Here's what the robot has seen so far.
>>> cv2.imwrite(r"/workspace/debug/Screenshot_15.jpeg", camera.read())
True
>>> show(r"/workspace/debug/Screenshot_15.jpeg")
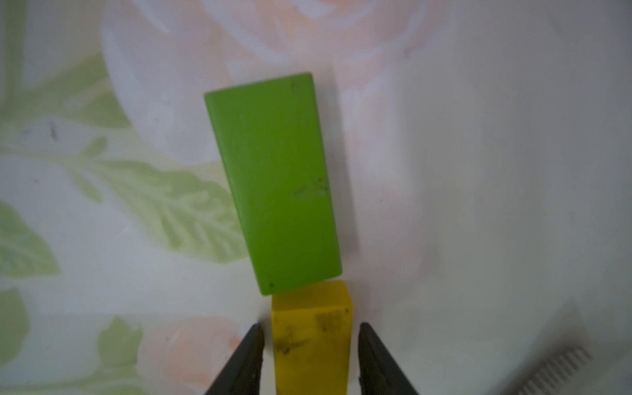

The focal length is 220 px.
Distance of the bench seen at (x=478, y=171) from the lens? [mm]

92 millimeters

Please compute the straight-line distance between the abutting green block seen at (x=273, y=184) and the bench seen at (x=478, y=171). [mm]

85 millimeters

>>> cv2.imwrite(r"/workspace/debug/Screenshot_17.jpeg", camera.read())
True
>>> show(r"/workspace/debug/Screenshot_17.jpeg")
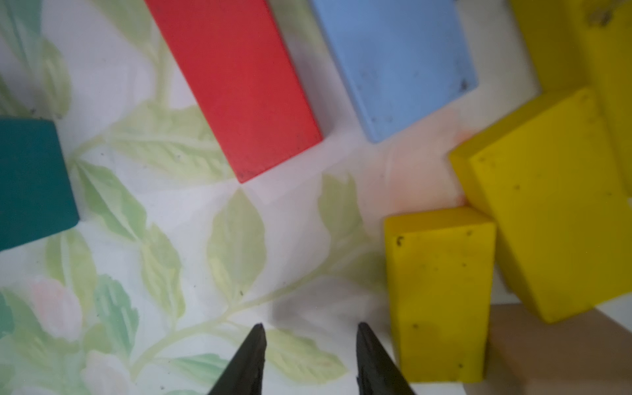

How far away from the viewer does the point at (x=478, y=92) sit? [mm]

67 millimeters

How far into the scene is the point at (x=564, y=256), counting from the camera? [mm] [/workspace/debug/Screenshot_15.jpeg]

110 millimeters

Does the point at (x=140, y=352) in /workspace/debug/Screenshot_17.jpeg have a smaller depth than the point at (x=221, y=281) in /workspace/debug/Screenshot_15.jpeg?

nope

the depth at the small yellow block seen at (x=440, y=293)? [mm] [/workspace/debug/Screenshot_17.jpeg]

72 millimeters

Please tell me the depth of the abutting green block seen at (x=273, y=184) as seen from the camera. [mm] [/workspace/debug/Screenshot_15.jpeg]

71 millimeters

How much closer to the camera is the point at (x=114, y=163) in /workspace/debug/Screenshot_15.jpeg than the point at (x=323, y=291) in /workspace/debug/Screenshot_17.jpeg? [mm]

23 millimeters

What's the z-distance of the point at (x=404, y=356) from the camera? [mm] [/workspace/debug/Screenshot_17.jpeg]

81 millimeters

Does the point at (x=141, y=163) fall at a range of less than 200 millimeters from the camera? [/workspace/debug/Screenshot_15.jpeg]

yep

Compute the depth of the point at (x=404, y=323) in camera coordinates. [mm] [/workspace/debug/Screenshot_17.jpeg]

77 millimeters

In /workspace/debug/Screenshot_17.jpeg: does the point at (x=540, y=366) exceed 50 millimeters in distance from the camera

yep

